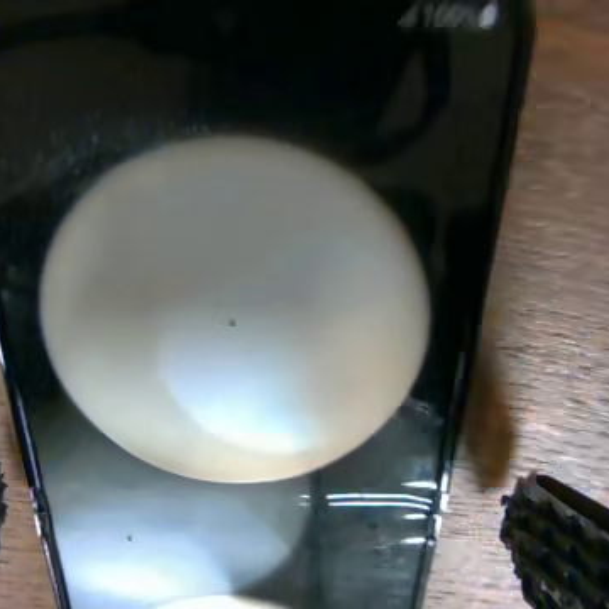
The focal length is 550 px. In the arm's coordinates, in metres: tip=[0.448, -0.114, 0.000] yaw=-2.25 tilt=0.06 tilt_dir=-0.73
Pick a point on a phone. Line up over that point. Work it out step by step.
Phone: pixel (379, 82)
Going straight down, the gripper lands at: (261, 496)
Gap right in the image: about 0.014 m
Gap up in the image: about 0.067 m
Image right, in the arm's axes = (cos(yaw), sin(yaw)) = (cos(-2.25), sin(-2.25)) = (-0.628, -0.778)
Image up, in the arm's axes = (-sin(yaw), cos(yaw)) = (0.778, -0.628)
Move = gap right * image right + gap up * image up = 0.014 * (-0.628, -0.778) + 0.067 * (0.778, -0.628) = (0.043, -0.053) m
Goal = tip + move = (0.448, -0.114) + (0.043, -0.053) = (0.491, -0.167) m
Length of the move = sqrt(0.043^2 + (-0.053)^2) = 0.068 m
Lined up before moving (within 0.02 m)? 0.068 >= 0.02, so no
